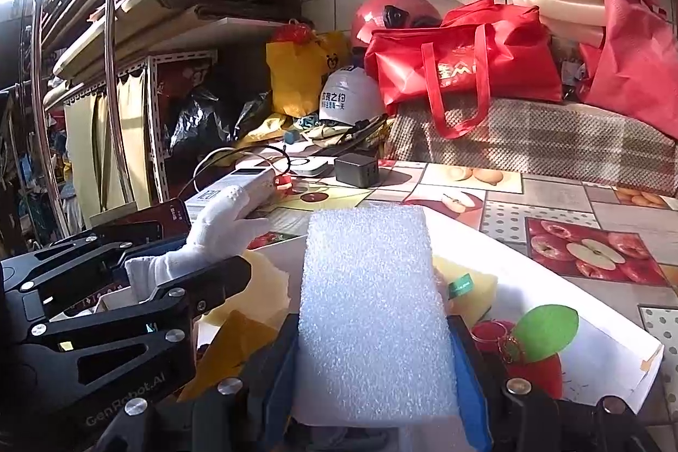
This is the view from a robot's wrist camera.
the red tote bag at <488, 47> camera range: 51.0cm
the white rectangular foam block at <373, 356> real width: 5.2cm
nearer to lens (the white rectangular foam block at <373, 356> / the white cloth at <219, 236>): The white rectangular foam block
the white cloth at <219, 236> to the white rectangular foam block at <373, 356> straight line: 8.4cm
